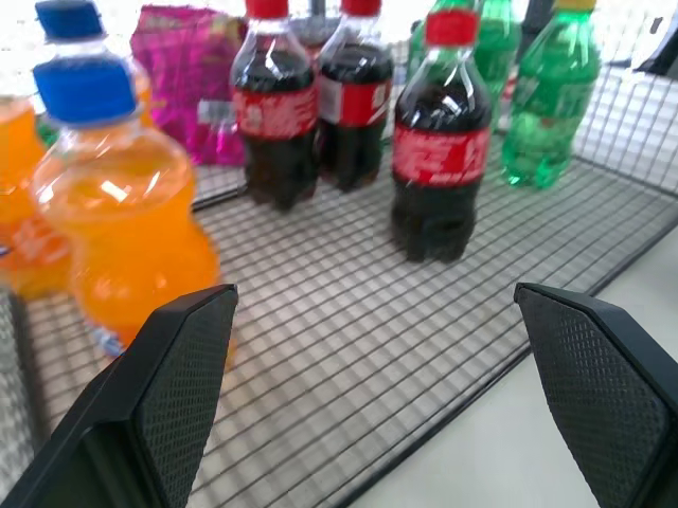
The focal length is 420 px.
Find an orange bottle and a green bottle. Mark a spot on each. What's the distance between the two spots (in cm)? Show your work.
Orange bottle: pixel (113, 185), depth: about 14.8 cm
Green bottle: pixel (558, 69), depth: about 32.2 cm
Offset in the image plane: about 27.9 cm
Depth offset = 32.2 - 14.8 = 17.4 cm
Distance = sqrt(offset in the image plane^2 + depth offset^2) = sqrt(27.9^2 + 17.4^2) = 32.9 cm
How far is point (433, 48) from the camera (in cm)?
24.1
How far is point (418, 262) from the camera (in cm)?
30.9
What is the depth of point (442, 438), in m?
0.20
